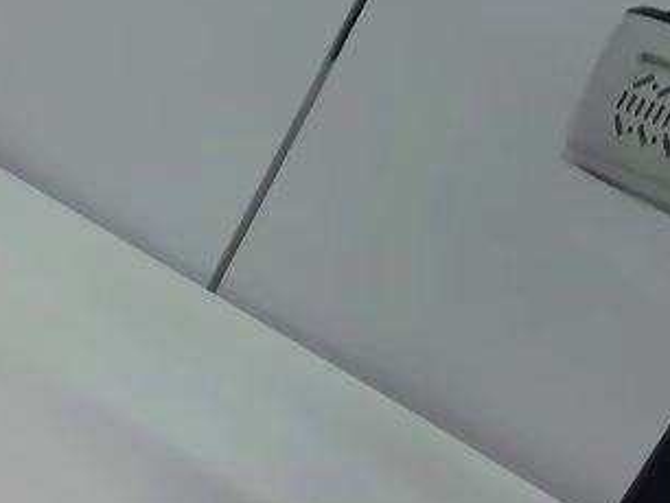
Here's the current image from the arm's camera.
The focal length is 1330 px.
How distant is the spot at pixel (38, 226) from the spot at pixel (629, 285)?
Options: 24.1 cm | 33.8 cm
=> 33.8 cm
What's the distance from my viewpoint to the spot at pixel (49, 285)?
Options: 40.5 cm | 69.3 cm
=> 69.3 cm
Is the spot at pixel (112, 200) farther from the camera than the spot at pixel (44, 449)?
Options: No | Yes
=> Yes
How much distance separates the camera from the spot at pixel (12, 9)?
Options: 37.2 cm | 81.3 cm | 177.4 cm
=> 81.3 cm
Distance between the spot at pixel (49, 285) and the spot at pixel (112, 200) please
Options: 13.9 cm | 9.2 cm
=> 13.9 cm
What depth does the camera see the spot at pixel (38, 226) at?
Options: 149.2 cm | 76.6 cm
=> 76.6 cm
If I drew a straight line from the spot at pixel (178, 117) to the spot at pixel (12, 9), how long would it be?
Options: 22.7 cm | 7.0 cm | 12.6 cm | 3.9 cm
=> 12.6 cm
